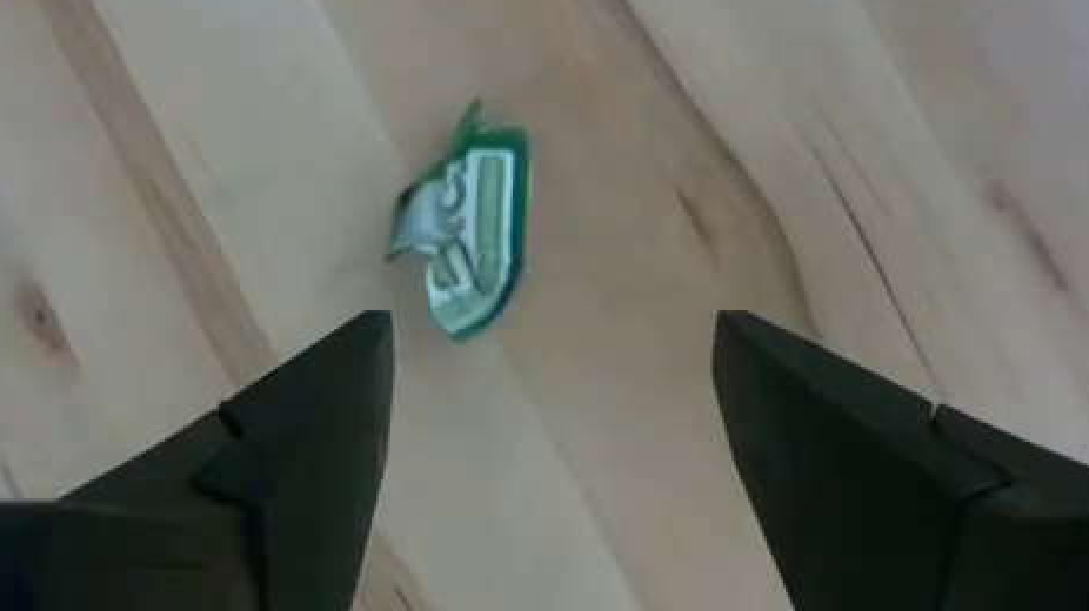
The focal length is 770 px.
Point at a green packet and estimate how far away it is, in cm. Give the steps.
Pixel: (466, 245)
Opposite edges: (426, 285), (530, 151)
Span in pixels = √((530 - 426)² + (285 - 151)²) = 170 px
Physical span ≈ 3.2 cm
Depth = focal length · physical span / span in pixels = 770 · 3.2 / 170 = 14.5 cm
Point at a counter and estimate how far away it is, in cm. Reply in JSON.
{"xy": [880, 83], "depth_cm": 13.4}
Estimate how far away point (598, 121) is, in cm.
14.4
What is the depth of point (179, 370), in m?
0.165
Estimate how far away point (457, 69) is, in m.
0.148
